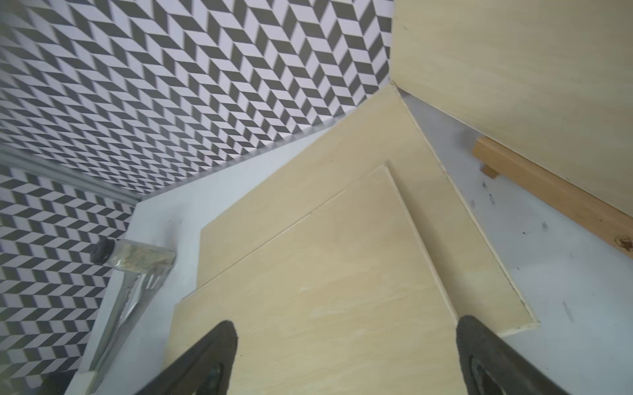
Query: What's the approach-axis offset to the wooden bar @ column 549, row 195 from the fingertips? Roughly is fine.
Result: Approximately 5 inches
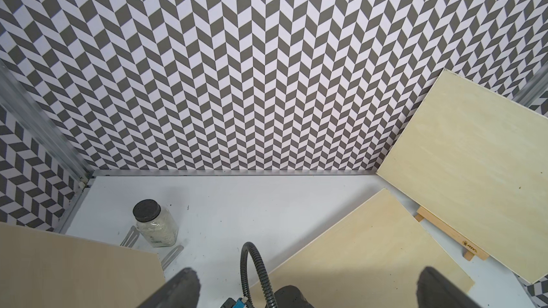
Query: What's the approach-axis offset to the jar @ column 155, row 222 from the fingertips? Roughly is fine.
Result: Approximately 11 inches
